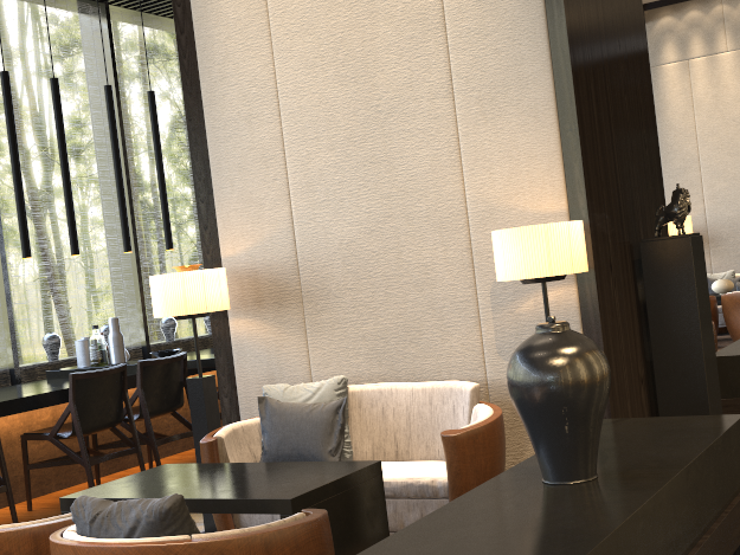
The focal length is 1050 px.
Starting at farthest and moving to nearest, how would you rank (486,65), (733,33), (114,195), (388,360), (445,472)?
1. (733,33)
2. (114,195)
3. (388,360)
4. (486,65)
5. (445,472)

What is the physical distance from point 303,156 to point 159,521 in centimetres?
279

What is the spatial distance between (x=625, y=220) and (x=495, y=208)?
671 mm

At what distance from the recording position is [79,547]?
271cm

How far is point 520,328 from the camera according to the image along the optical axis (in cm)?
466

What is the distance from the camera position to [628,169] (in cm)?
500

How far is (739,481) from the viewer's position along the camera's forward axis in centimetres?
368

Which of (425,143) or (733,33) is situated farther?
(733,33)

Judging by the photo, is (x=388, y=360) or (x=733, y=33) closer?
(x=388, y=360)

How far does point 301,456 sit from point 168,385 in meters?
2.61

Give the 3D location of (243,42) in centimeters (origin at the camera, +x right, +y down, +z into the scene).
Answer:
(-64, -119, 533)

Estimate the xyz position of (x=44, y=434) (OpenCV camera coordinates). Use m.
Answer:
(-1.97, 0.95, 6.41)

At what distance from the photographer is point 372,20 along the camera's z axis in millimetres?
4944

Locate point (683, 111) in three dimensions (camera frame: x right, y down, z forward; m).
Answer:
(3.91, -2.07, 12.95)

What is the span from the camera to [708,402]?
4.74 metres

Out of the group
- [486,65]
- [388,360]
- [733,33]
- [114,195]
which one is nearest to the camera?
[486,65]

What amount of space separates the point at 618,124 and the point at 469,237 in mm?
923

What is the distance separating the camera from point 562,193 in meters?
4.52

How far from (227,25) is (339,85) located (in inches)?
29.5

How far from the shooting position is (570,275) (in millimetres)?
4522

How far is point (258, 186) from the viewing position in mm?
5342

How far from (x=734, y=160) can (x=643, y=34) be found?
308 inches

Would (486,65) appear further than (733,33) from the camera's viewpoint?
No
